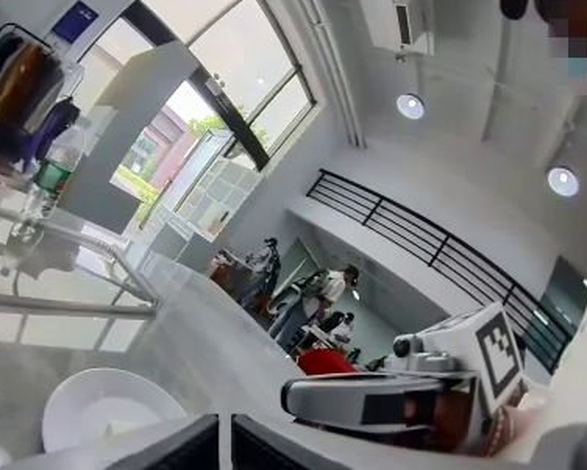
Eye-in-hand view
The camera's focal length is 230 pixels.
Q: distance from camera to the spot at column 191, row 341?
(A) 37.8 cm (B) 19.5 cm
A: A
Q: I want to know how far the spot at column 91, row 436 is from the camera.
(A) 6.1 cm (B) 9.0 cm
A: B
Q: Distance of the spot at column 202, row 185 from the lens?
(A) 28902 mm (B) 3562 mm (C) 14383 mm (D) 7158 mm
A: B
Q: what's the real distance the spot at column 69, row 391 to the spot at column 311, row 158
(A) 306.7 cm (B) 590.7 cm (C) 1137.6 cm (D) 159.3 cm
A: B
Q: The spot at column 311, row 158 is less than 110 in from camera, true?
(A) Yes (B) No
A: B
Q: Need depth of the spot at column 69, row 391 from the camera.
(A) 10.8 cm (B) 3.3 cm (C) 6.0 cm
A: A
